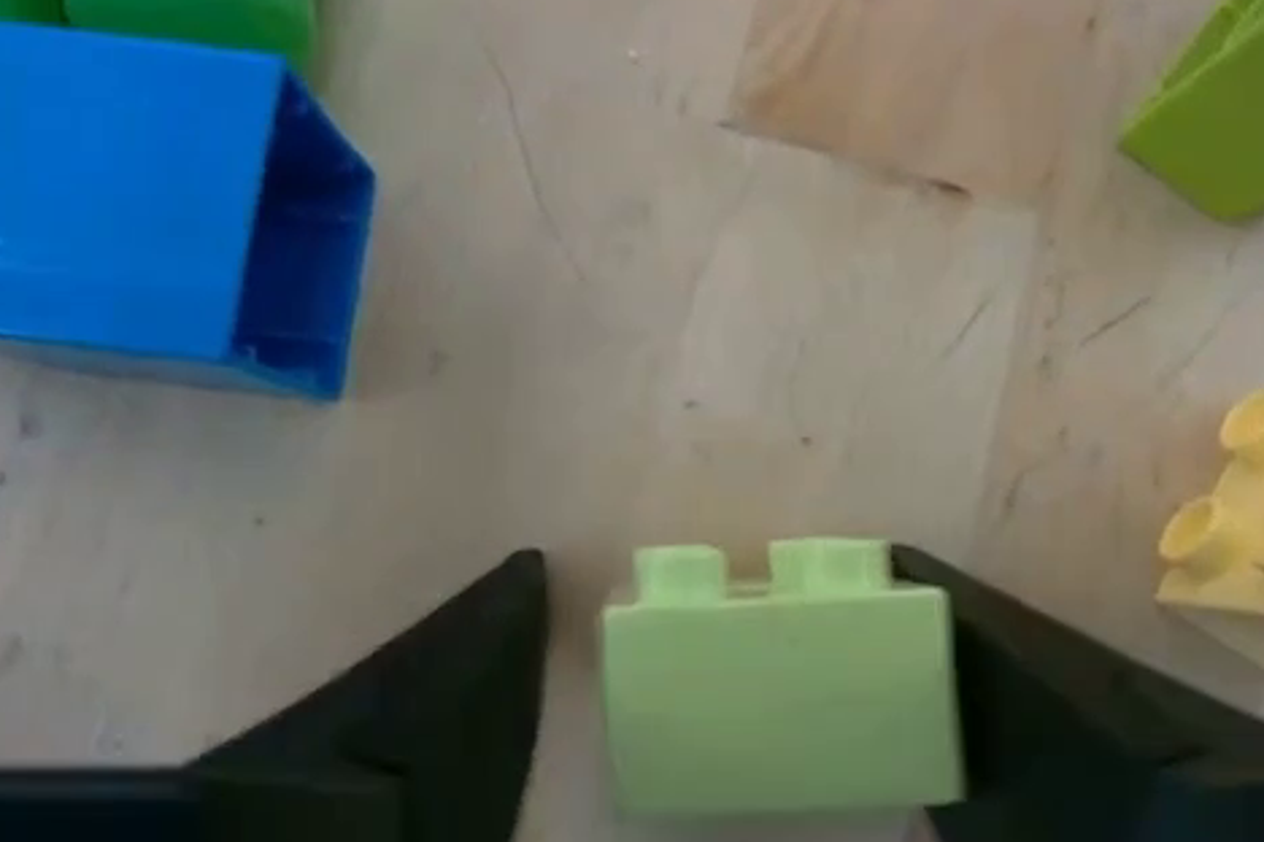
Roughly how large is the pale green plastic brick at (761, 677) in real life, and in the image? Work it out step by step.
Physical span ≈ 3.1 cm
Endpoints: (606, 685), (951, 668)
Apparent span = √((951 - 606)² + (685 - 668)²) = 345 px
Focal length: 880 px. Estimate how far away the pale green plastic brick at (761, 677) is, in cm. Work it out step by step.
Distance = focal length × physical span / apparent span = 880 × 3.1 / 345 = 7.9 cm
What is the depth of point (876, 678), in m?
0.077
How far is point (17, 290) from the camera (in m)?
0.080
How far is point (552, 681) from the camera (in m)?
0.108
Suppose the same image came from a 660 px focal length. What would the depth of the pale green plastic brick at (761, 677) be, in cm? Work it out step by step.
Distance = focal length × physical span / apparent span = 660 × 3.1 / 345 = 5.9 cm
